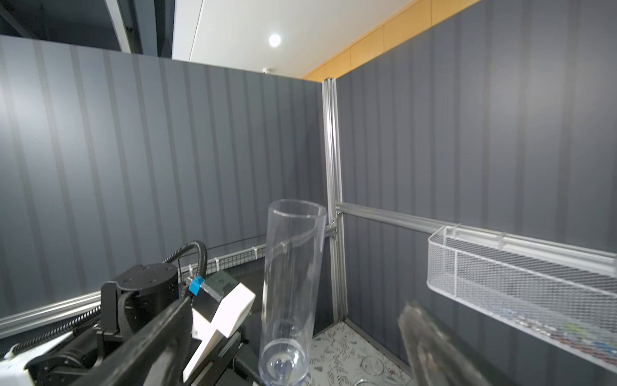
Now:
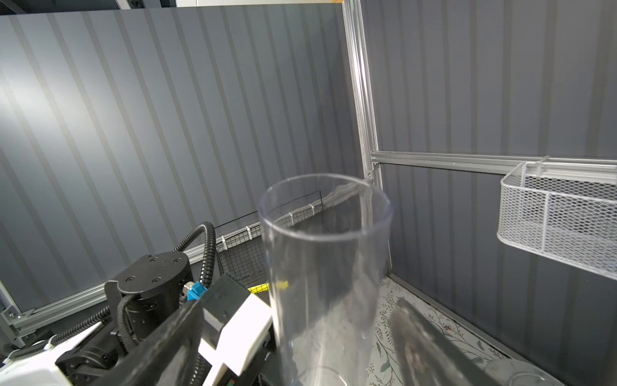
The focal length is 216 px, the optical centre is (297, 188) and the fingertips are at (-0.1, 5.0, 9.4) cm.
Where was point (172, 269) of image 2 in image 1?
[164, 275]
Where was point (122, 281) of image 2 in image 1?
[121, 282]
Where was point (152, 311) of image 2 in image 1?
[144, 308]
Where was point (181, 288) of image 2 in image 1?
[170, 290]
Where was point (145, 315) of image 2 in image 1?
[138, 311]
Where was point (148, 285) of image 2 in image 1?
[146, 285]
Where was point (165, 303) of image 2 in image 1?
[156, 302]
